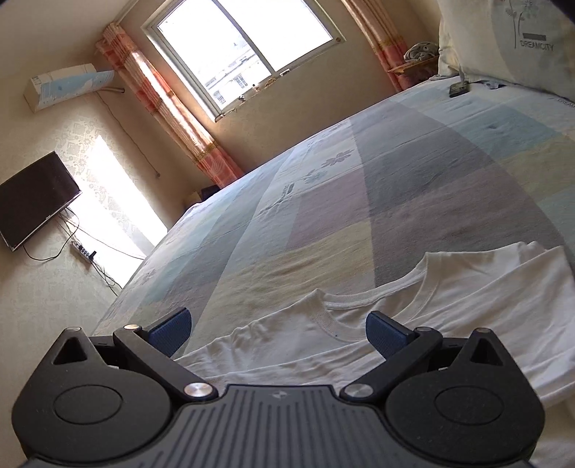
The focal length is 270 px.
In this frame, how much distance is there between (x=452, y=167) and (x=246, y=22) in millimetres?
2445

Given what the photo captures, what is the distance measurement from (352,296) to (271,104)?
228.7cm

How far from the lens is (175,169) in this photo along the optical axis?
2.632 metres

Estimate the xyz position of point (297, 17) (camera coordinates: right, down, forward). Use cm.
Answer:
(10.4, -189.9, 182.5)

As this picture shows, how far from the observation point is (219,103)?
2.401 m

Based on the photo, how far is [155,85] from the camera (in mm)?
2079

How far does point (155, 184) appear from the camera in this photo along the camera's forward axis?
2.389 metres

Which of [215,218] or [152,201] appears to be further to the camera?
[152,201]

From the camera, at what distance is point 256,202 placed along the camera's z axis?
3.029 ft

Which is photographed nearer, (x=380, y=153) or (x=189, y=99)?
(x=380, y=153)

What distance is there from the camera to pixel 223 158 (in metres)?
2.445

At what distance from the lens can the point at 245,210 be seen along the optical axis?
90.7cm

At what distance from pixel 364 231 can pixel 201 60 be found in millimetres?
2608

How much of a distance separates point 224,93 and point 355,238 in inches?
96.94

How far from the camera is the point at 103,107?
2.049m

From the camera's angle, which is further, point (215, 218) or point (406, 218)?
point (215, 218)

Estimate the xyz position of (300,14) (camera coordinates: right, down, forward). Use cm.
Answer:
(12.9, -191.7, 180.6)

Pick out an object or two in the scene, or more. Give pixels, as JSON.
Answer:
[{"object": "collar", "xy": [376, 308]}]
